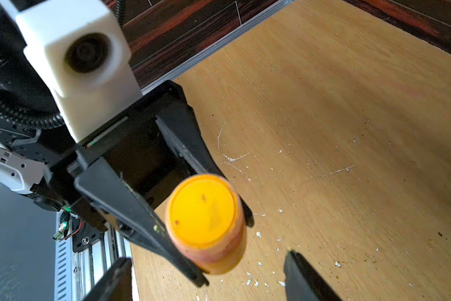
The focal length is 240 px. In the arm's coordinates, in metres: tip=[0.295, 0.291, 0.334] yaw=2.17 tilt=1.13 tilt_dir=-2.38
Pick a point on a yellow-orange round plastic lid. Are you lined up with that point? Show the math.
Yellow-orange round plastic lid: pixel (204, 199)
Where the gripper would land if lowered vertically: (211, 271)
Error right in the image ≈ 0.002 m
Error up in the image ≈ 0.025 m
Image right, in the arm's axes = (cos(yaw), sin(yaw)) = (cos(2.17), sin(2.17)) = (-0.564, 0.826)
Image up, in the arm's axes = (-sin(yaw), cos(yaw)) = (-0.826, -0.564)
Move = error right × image right + error up × image up = 0.002 × (-0.564, 0.826) + 0.025 × (-0.826, -0.564) = (-0.022, -0.012) m
Target = tip + move = (0.295, 0.291) + (-0.022, -0.012) = (0.273, 0.279) m
Length of the move = √((-0.022)² + (-0.012)²) = 0.025 m
Lined up (within 0.02 m)? 0.025 ≥ 0.02, so no
